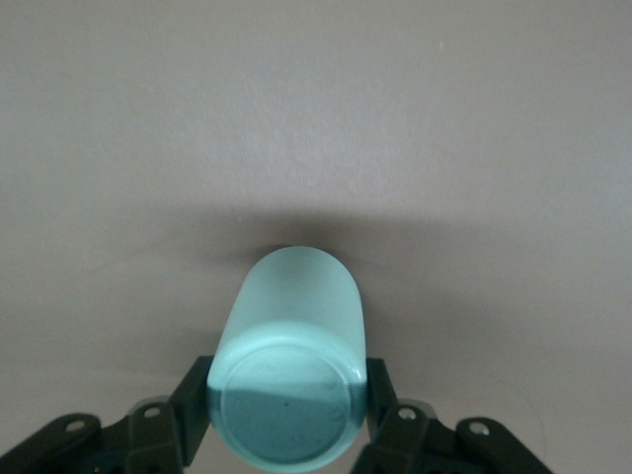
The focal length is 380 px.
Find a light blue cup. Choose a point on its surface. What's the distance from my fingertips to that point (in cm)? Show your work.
Where the fingertips would meet: pixel (293, 377), depth ~ 16.4 cm
Light blue cup: pixel (288, 372), depth ~ 12.6 cm
Forward = object depth - fingertip depth = 12.6 - 16.4 = -3.8 cm
Right of the fingertips ~ 0.1 cm
Down from the fingertips ~ -1.5 cm
Distance = sqrt(forward**2 + right**2 + down**2) = sqrt((-3.8)**2 + 0.1**2 + (-1.5)**2) = 4.1 cm
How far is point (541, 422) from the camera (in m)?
0.226
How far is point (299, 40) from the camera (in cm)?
19.7
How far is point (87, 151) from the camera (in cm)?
20.3
